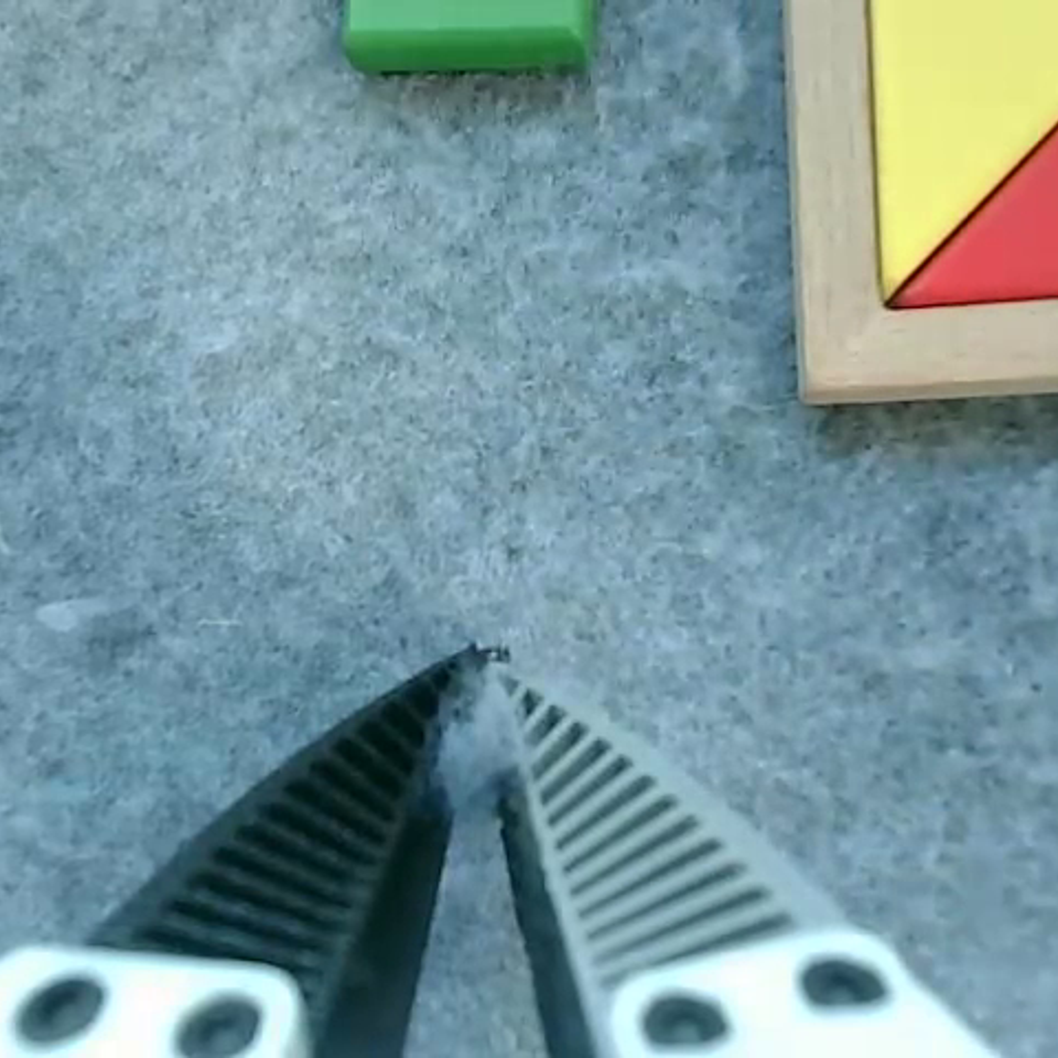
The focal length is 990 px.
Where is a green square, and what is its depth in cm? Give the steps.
Position in the image: (389, 34)
Endpoints: (344, 36), (591, 36)
Size in pixels = 591 - 344 = 247 px
True size: about 3.5 cm
Distance = focal length * true size / size in pixels = 990 * 3.5 / 247 = 14.0 cm
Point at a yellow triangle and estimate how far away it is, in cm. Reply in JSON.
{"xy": [977, 78], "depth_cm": 12.4}
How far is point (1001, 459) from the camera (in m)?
0.128
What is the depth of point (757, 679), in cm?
13.1
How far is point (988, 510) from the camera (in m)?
0.128
